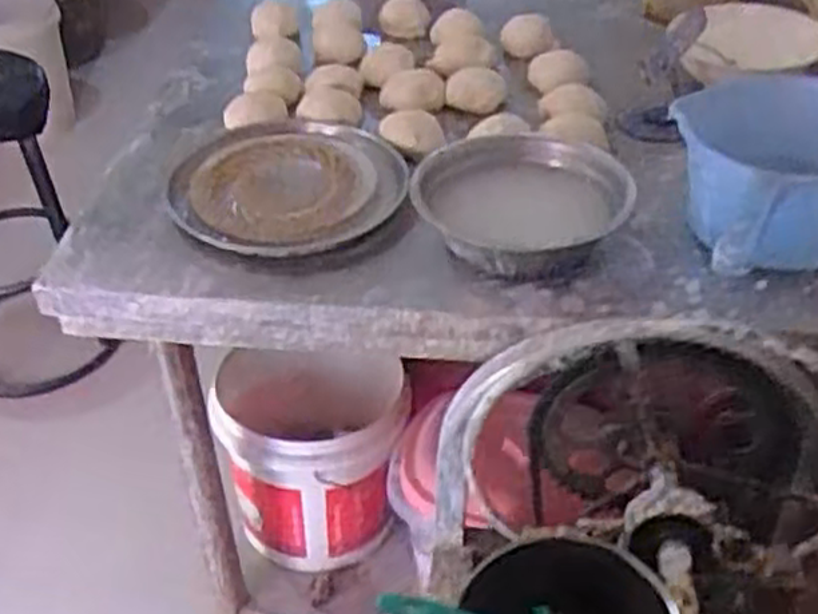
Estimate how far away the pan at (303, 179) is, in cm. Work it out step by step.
Edges: (168, 186), (408, 186)
Real size ≈ 24.0 cm
Apparent size = 408 − 168 = 240 px
Focal length ≈ 960 px
Depth = focal length × real size ÷ apparent size = 960 × 24.0 ÷ 240 = 96.0 cm
